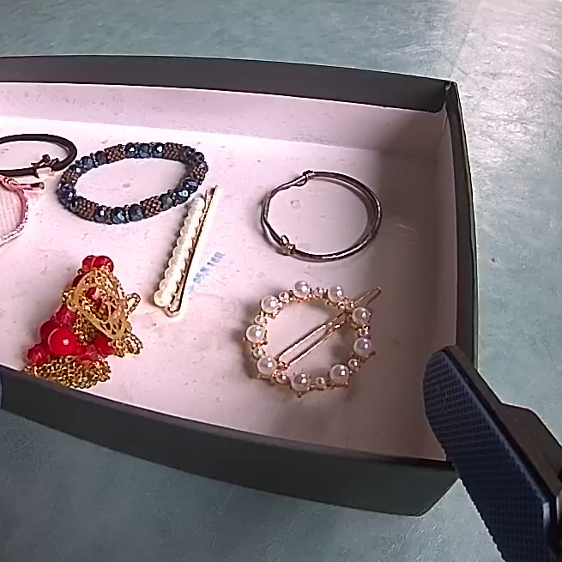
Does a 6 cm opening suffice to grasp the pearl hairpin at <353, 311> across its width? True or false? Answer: True
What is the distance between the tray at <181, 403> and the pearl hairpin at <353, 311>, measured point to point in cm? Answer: About 6.2 cm
